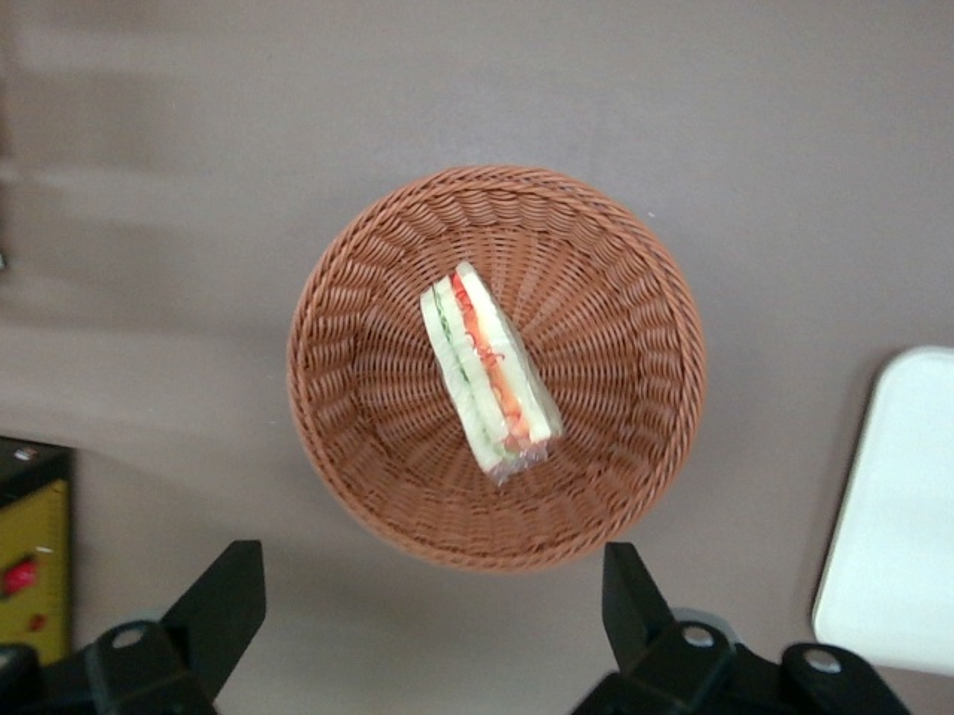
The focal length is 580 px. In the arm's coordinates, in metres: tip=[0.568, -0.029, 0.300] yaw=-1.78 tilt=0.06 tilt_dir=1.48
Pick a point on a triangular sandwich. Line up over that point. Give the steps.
Triangular sandwich: pixel (491, 374)
Where the gripper would land: (478, 397)
Gap right in the picture ≈ 0.007 m
Gap up in the picture ≈ 0.013 m
Picture right, in the arm's axes = (cos(yaw), sin(yaw)) = (cos(-1.78), sin(-1.78)) = (-0.208, -0.978)
Picture up, in the arm's axes = (-sin(yaw), cos(yaw)) = (0.978, -0.208)
Move = gap right · picture right + gap up · picture up = 0.007 · (-0.208, -0.978) + 0.013 · (0.978, -0.208) = (0.011, -0.010) m
Goal = tip + move = (0.568, -0.029) + (0.011, -0.010) = (0.579, -0.039) m
Length of the move = √(0.011² + (-0.010)²) = 0.015 m
Lined up to begin with (within 0.02 m)? 0.015 < 0.02, so yes
